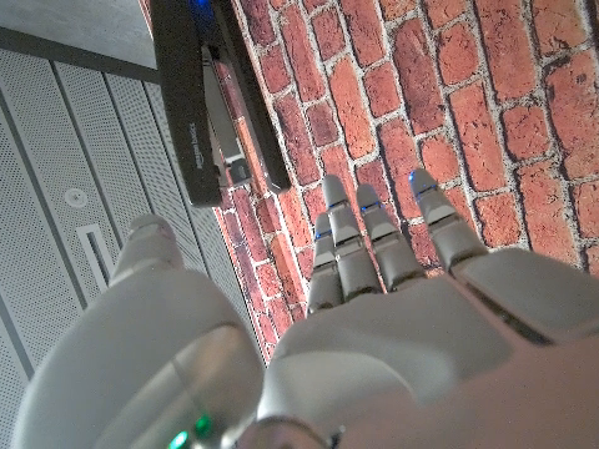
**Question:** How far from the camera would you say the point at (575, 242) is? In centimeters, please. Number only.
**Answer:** 46.1

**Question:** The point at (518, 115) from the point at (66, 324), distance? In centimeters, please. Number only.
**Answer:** 143.1

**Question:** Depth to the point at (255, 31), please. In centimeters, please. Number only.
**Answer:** 63.6

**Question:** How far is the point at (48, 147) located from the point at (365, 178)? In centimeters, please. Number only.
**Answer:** 119.1

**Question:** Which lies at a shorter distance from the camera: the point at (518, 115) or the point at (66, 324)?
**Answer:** point at (518, 115)

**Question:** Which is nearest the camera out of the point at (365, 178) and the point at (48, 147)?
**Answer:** point at (365, 178)

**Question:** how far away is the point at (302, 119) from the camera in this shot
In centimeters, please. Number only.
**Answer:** 62.7

